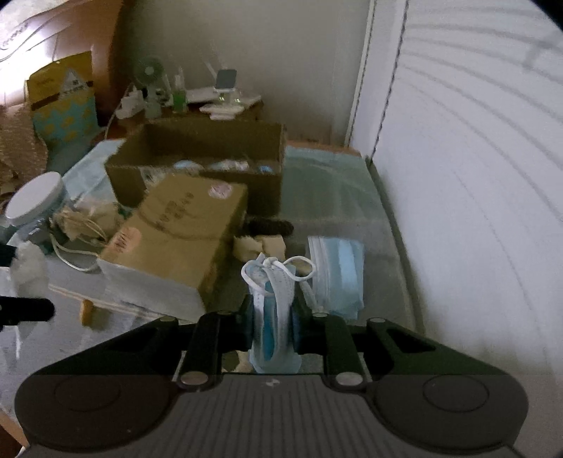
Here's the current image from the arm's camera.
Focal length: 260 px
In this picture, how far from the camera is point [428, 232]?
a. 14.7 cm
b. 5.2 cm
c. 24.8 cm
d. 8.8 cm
c. 24.8 cm
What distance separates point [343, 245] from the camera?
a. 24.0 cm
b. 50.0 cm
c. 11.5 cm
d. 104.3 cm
a. 24.0 cm
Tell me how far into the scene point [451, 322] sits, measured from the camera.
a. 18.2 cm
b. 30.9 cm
a. 18.2 cm
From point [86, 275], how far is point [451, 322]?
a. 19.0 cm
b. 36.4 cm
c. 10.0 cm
b. 36.4 cm
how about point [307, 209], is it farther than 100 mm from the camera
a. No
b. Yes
b. Yes
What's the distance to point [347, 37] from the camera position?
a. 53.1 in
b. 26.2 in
b. 26.2 in
